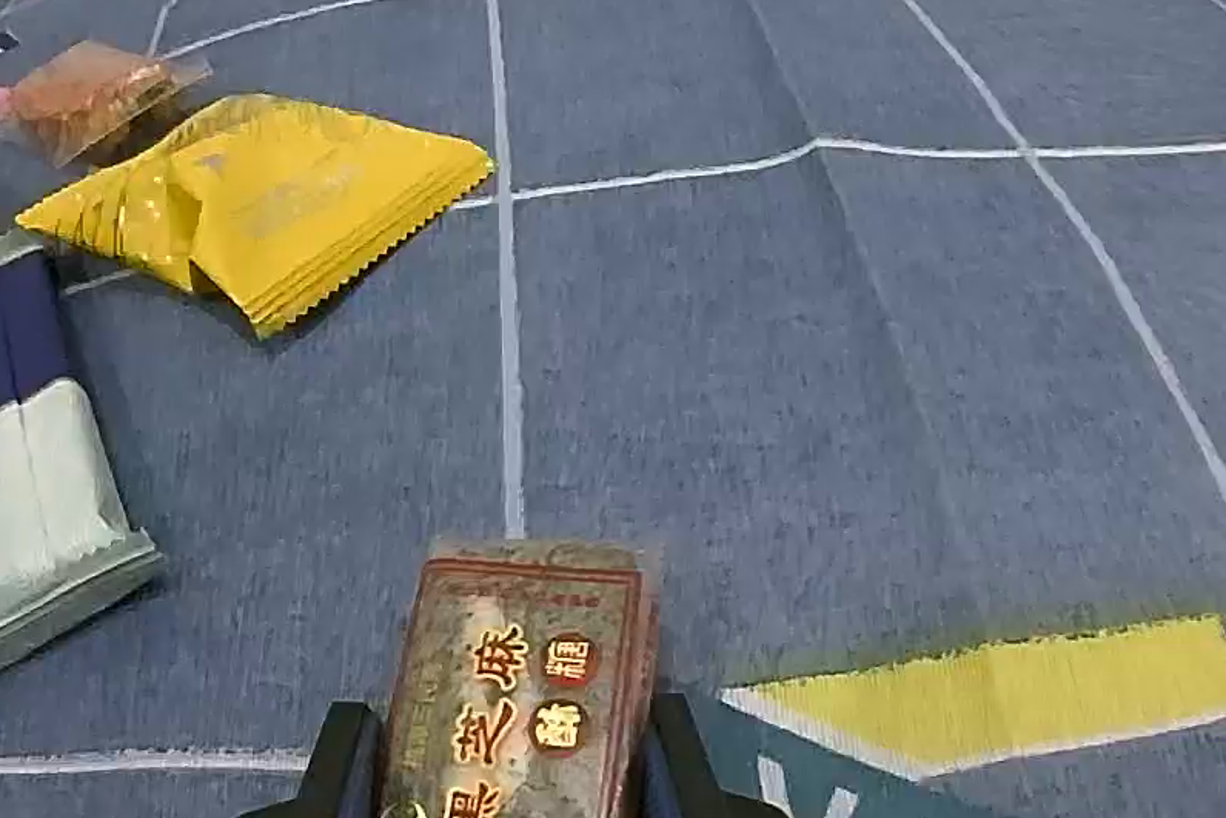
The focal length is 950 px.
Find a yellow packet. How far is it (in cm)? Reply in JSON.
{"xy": [267, 196], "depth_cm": 19.0}
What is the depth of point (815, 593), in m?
0.135
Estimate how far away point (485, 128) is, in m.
0.221
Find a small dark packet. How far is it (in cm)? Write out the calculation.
Pixel: (524, 683)
Edge pixels: (385, 733), (632, 753)
Apparent size = √((632 − 385)² + (753 − 733)²) = 248 px
Real size ≈ 3.0 cm
Distance = focal length × real size / apparent size = 950 × 3.0 / 248 = 11.5 cm
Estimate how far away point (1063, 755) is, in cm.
11.2
